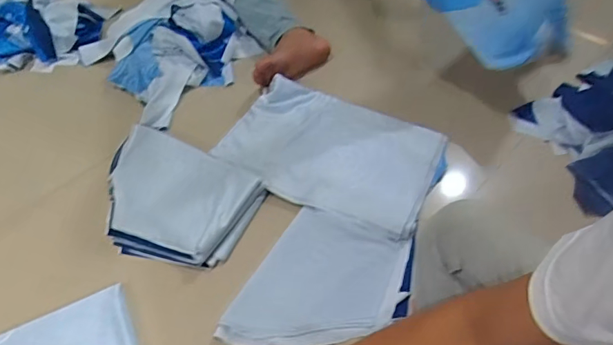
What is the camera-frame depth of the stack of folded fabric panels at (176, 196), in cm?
82.6
